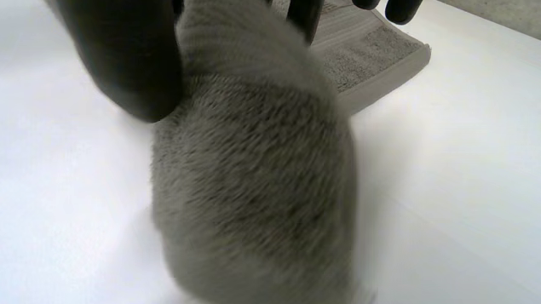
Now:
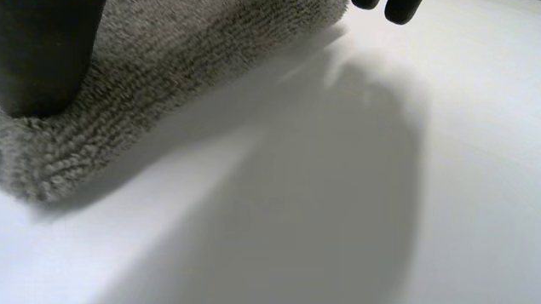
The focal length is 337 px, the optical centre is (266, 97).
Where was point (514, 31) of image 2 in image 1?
[499, 73]
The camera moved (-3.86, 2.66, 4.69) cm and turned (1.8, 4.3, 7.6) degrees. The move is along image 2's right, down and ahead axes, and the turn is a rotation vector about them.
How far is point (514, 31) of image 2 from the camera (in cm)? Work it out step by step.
Same point in image 1: (499, 73)
Lens distortion: small
With the camera's turn undone = (499, 73) rotated by (-1.8, -4.3, -7.6) degrees = (459, 57)
Shift in x = 459 − 514 = -55 px
Pixels from centre = 459 − 266 = 193 px
Depth = (focal length × move right − pixels from centre × move ahead) ÷ shift = (337 × (-3.86) − 193 × 4.69) ÷ (-55) = (-1300.82 − 905.17) ÷ (-55) = -2205.99 ÷ (-55) = 40.1 cm
